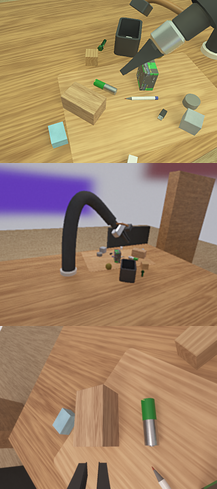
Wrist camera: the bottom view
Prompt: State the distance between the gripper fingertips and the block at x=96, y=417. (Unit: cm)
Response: 10.2

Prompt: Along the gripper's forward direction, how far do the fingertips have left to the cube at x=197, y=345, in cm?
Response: 8.9

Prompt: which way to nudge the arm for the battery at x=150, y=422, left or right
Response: right

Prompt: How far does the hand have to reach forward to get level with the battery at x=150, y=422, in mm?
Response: 87

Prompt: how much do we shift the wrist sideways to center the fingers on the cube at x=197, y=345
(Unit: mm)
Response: right 126

